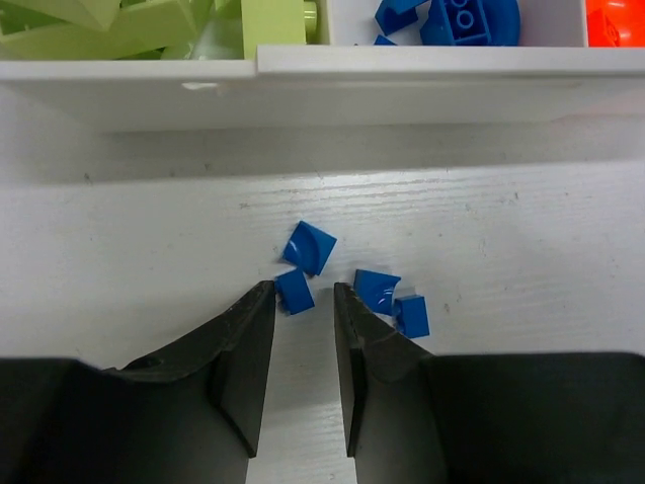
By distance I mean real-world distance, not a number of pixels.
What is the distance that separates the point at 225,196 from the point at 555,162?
0.144 metres

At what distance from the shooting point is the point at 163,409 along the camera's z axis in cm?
5.0

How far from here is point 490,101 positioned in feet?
0.437

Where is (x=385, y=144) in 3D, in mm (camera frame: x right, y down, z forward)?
(26, -40, 163)

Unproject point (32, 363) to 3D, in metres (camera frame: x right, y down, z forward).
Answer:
(-0.025, 0.011, 0.034)

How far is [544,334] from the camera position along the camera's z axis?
0.171 meters

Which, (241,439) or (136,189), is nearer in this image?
(241,439)

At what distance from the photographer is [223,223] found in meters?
0.152

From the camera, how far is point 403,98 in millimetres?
123

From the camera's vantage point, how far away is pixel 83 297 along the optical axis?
14.4cm

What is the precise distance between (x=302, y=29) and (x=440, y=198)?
0.085m

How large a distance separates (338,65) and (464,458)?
89mm

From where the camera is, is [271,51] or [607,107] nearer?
[271,51]

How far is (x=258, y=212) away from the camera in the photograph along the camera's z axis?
0.154m

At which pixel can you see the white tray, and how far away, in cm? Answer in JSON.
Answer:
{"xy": [151, 85], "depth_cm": 9.7}

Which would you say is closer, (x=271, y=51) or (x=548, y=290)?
(x=271, y=51)

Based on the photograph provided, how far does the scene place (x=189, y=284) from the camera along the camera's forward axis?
15.0cm

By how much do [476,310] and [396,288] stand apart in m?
0.037
